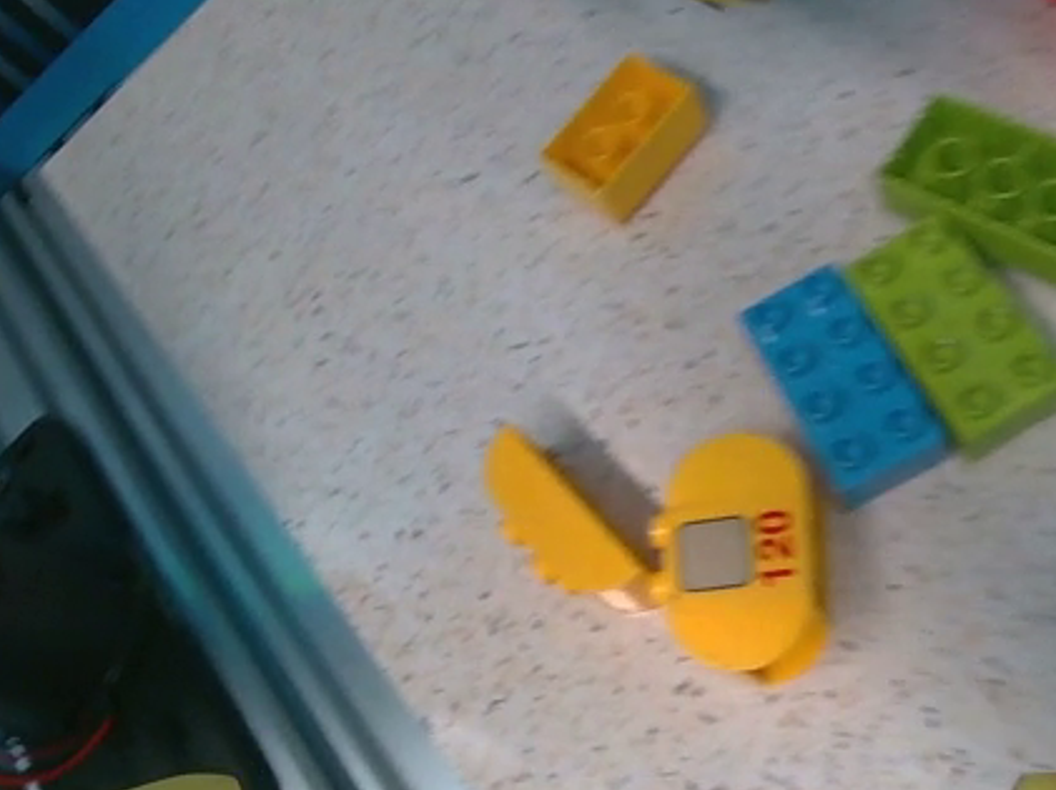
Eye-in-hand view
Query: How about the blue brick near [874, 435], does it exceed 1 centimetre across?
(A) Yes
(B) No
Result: A
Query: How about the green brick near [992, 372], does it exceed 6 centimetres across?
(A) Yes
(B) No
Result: B
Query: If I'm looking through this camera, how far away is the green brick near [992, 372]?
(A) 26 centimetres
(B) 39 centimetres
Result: A
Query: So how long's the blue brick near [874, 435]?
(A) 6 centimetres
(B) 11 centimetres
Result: A
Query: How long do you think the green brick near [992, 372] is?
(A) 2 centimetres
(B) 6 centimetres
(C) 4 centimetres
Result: B
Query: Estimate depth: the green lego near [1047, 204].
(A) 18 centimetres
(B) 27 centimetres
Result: B
